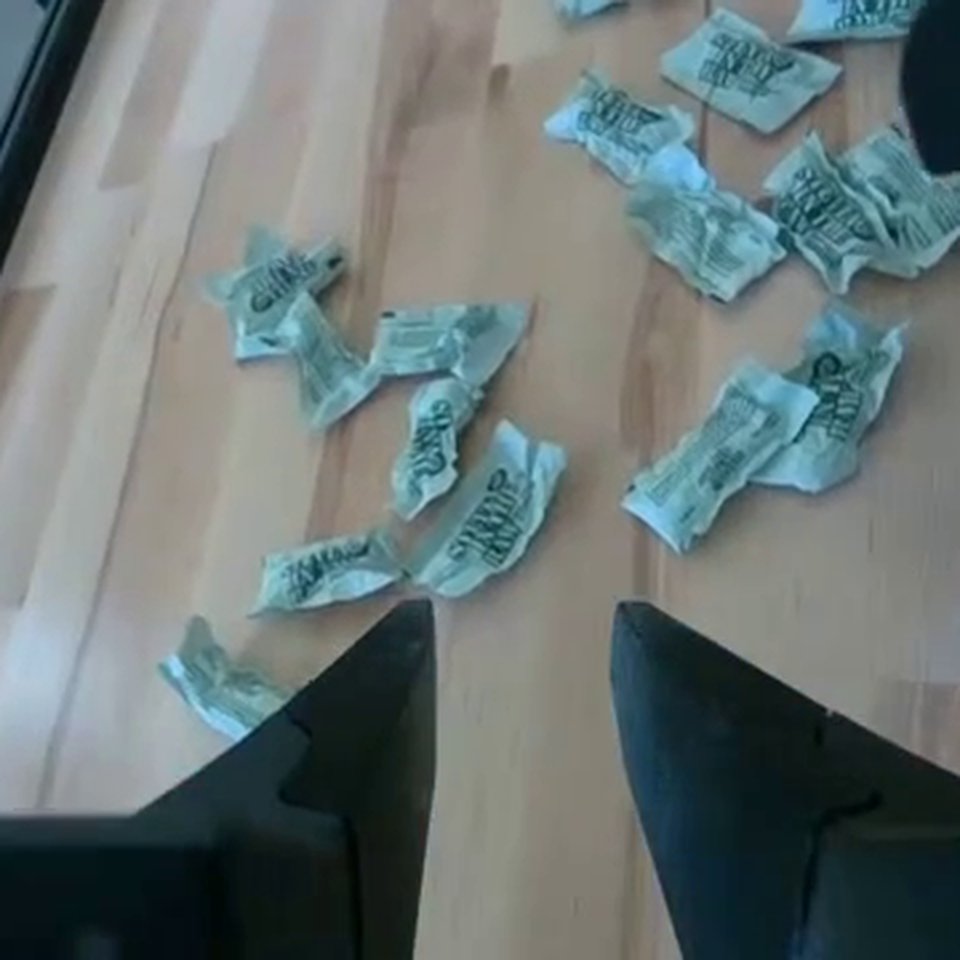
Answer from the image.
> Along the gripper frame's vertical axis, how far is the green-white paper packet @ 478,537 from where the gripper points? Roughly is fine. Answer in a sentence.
The gripper's vertical error to the green-white paper packet @ 478,537, expressed in its own frame, is 2 inches down.
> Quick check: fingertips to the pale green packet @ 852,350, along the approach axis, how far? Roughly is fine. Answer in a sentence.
The gripper's remaining advance to be level with the pale green packet @ 852,350 is 5 inches.
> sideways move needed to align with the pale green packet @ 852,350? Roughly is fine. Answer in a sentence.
The lateral move that lines the hand up with the pale green packet @ 852,350 is 4 inches right.
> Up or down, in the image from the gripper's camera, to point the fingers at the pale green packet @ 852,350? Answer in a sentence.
To line up on the pale green packet @ 852,350, the camera view shows the gripper should go up.
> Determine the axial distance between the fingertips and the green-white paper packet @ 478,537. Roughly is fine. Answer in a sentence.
Measured along the approach axis, the fingertips are short of the green-white paper packet @ 478,537 by 6 inches.
